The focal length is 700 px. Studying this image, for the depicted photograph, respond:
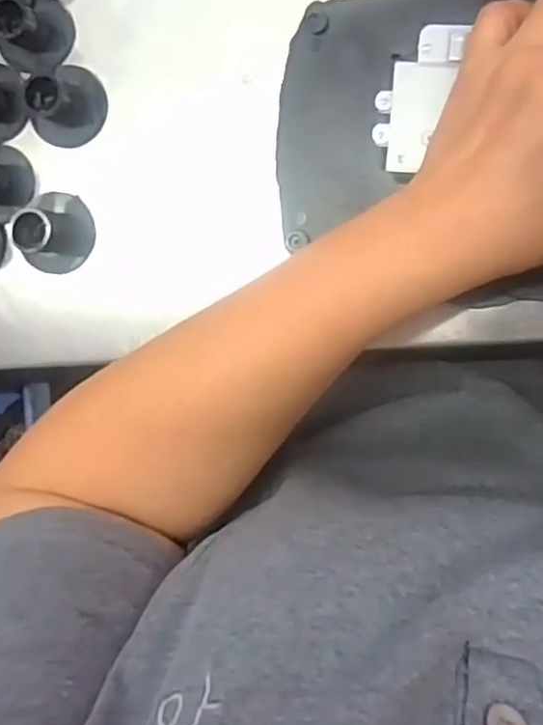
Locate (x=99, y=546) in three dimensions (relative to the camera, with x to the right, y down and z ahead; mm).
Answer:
(-64, 69, 288)

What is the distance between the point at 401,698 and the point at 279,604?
0.156 feet

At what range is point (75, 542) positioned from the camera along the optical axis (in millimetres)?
287

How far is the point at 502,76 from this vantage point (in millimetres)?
247

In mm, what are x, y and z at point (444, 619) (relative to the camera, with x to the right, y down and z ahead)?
(57, 82, 235)

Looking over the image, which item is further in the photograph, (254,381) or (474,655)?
(254,381)

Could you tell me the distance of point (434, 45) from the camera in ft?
0.94

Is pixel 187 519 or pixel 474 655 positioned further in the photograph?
pixel 187 519

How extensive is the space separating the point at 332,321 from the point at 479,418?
6.14 inches

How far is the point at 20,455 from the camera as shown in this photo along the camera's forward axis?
0.32 metres

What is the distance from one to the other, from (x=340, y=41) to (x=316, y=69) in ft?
0.06

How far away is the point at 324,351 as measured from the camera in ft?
0.91

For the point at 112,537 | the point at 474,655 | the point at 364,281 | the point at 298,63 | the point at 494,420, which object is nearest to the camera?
the point at 474,655

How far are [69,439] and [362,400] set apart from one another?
0.16m

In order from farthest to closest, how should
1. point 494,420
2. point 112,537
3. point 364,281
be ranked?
point 494,420, point 112,537, point 364,281

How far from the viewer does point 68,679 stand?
23.6cm

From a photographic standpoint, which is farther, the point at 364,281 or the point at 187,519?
the point at 187,519

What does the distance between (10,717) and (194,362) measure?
0.13m

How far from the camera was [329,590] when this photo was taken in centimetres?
24.6

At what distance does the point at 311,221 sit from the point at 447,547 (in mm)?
158

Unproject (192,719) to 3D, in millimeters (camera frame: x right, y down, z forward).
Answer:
(-21, 98, 214)

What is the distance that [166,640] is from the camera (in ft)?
0.83

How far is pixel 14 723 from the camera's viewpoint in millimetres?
219
